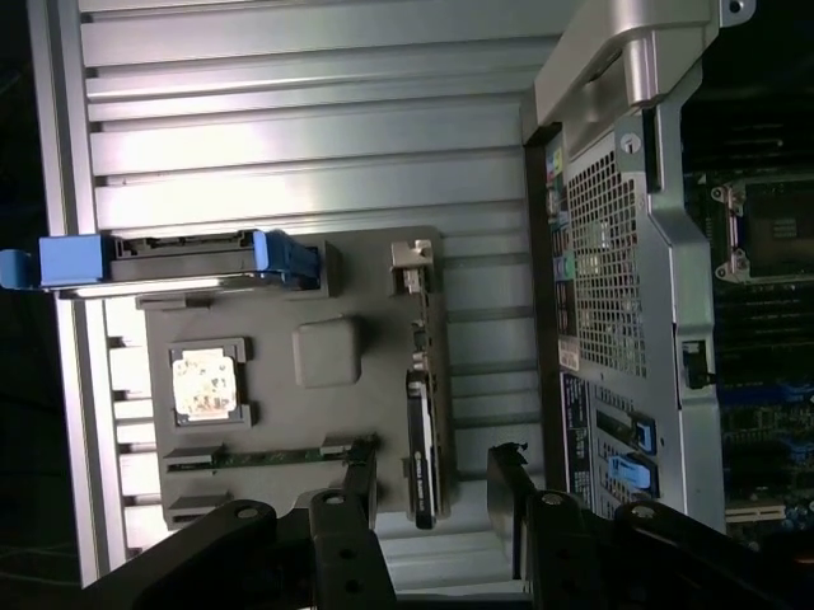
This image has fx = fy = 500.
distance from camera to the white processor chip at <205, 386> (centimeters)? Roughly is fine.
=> 35 cm
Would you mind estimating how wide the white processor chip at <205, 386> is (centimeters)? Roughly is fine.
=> 4 cm
